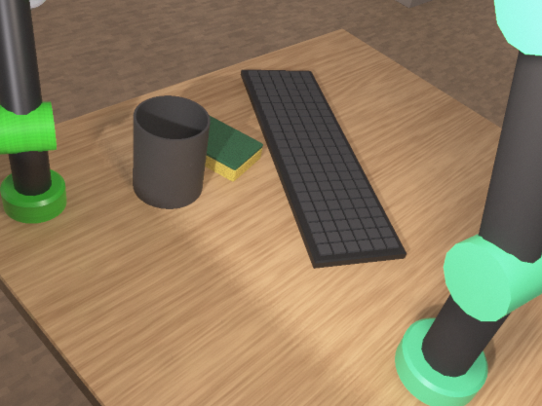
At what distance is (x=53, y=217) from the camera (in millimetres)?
719

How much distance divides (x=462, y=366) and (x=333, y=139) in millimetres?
423

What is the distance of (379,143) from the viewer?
94.6cm

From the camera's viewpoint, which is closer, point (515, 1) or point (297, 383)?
point (515, 1)

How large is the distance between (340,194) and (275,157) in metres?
0.114

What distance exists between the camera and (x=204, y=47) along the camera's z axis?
2.806m

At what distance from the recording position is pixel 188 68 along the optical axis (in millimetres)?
2651

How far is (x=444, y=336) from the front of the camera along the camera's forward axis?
1.912 feet

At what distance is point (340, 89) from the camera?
1.046 m

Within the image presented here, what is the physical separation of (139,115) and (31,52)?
148 millimetres

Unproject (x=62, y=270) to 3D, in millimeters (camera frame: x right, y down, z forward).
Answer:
(-231, 75, 674)

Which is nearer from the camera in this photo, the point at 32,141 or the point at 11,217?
the point at 32,141

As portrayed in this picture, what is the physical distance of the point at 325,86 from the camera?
104.4cm

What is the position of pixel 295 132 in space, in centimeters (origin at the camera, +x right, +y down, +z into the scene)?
(3.9, -10.9, 90.5)

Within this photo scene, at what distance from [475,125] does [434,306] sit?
1.475 feet

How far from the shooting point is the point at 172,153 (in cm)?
70.1
